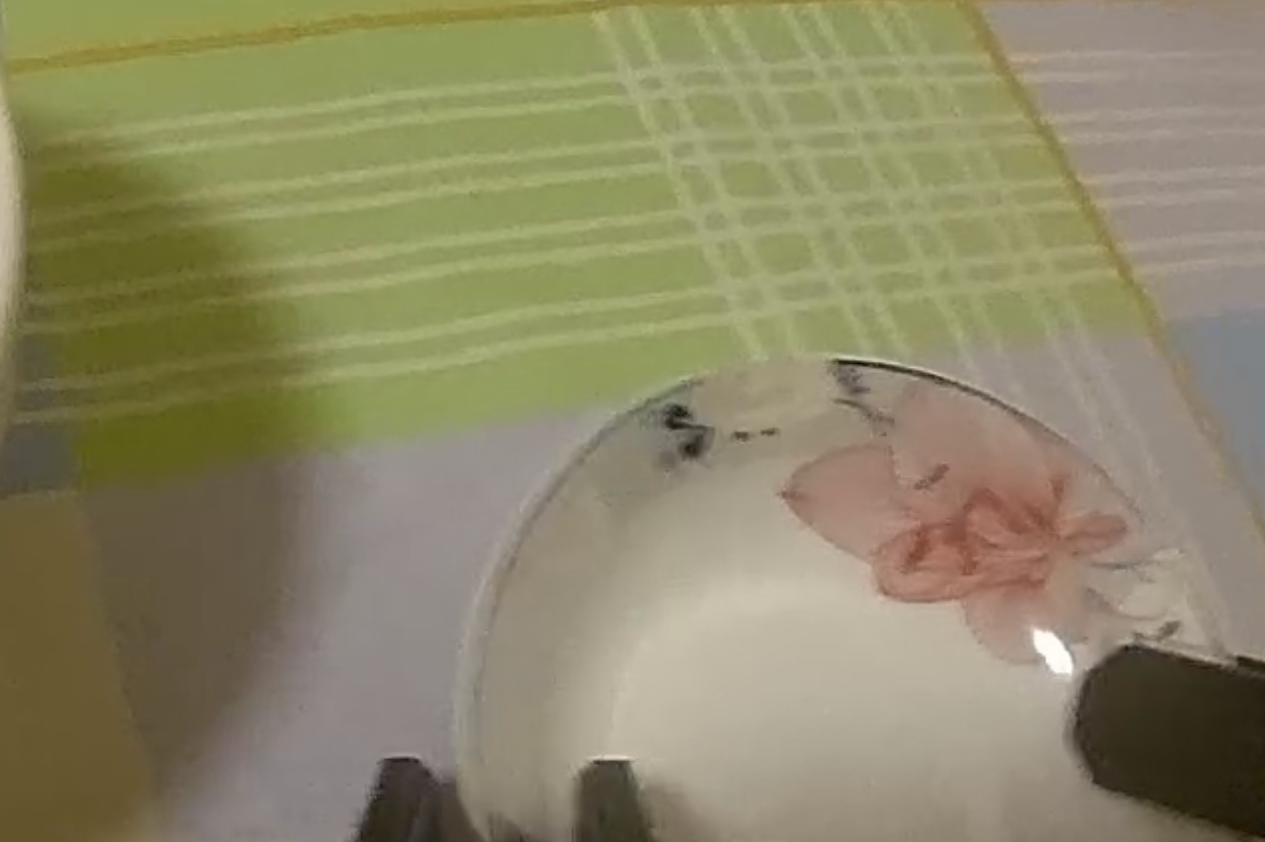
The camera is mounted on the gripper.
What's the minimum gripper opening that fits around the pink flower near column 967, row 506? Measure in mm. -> Maybe 29mm.
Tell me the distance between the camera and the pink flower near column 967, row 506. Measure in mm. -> It's 196mm away.
